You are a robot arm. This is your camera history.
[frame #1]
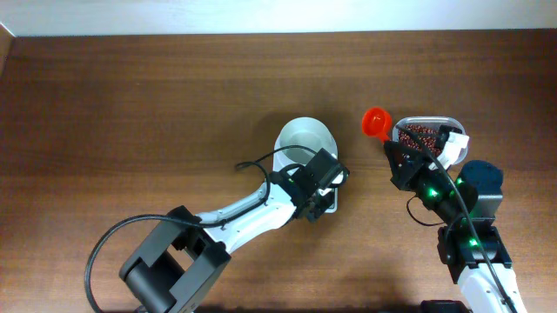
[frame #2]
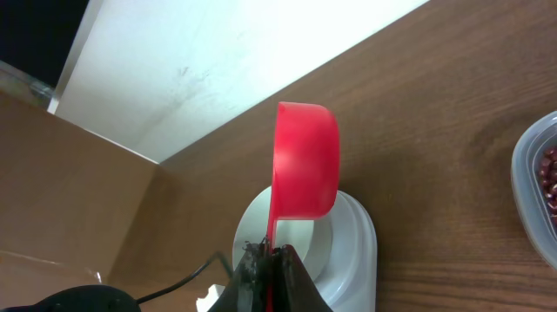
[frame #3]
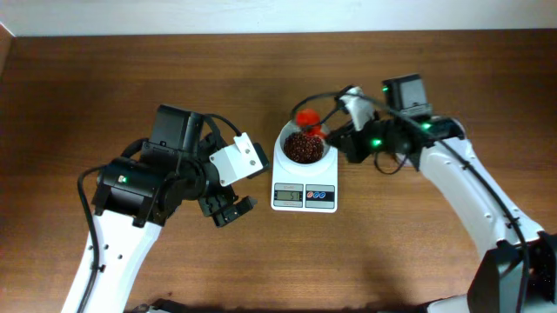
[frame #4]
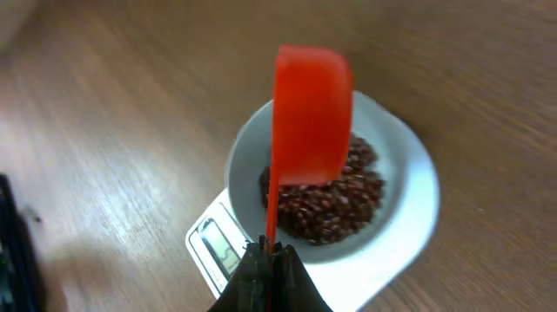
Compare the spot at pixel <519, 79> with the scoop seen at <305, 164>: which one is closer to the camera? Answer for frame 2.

the scoop seen at <305, 164>

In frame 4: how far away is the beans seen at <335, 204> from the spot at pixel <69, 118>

roughly 18.9 inches

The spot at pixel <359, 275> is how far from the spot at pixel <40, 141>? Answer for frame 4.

Approximately 22.0 inches.

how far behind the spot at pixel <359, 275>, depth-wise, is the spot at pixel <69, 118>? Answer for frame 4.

Looks like 10.4 inches.

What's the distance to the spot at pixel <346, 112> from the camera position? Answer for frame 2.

It's about 17.2 inches away.

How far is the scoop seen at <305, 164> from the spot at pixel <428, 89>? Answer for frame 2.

About 12.4 inches, straight-line.

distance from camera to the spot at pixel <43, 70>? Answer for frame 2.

Roughly 34.0 inches.

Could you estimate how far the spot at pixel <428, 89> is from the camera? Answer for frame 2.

That's 13.7 inches.

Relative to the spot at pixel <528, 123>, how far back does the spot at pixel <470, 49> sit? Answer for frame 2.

by 3.2 inches

